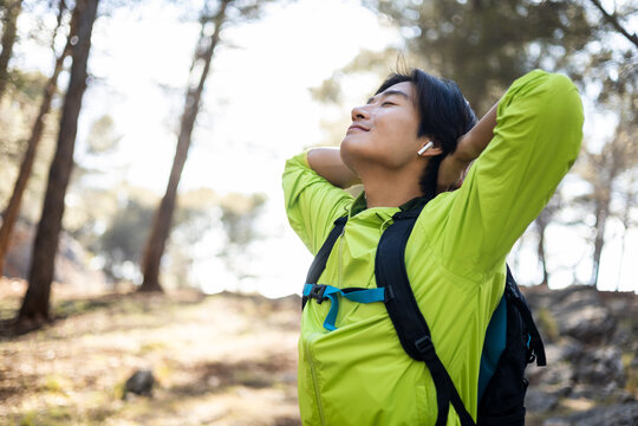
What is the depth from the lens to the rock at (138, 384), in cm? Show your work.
Edge pixels: (124, 383), (155, 383)
True size across the view ≈ 29.6 cm
Size in pixels = 155 − 124 = 31 px
Focal length ≈ 530 px
Depth = focal length × true size / size in pixels = 530 × 29.6 / 31 = 506.1 cm
